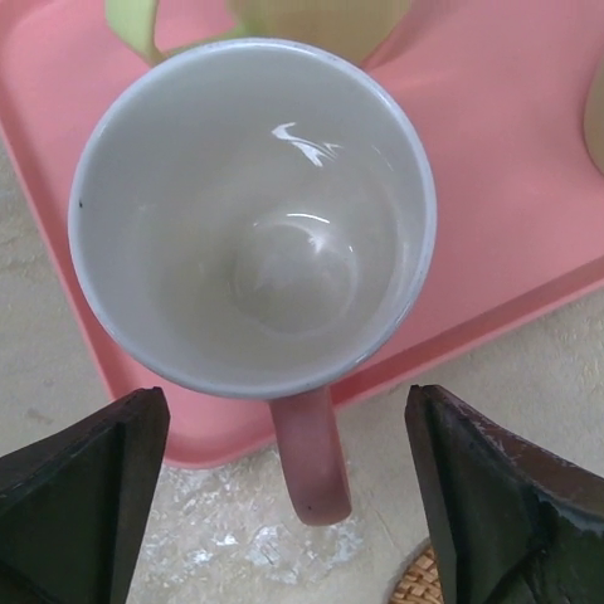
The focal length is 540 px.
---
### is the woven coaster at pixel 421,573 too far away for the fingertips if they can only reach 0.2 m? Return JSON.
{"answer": false}

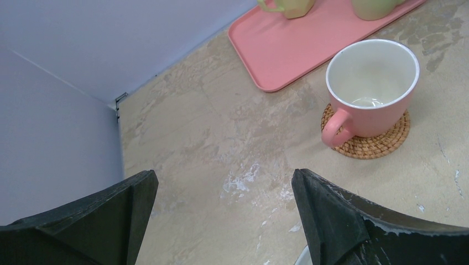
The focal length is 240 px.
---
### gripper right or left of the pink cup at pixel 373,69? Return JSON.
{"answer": "left"}

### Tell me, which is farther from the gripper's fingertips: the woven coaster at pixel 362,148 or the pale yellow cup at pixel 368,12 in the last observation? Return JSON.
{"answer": "pale yellow cup"}

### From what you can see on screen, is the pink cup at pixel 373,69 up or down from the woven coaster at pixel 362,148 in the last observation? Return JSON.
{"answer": "up"}

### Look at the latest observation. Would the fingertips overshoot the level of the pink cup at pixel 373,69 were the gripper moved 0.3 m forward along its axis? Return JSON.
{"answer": true}

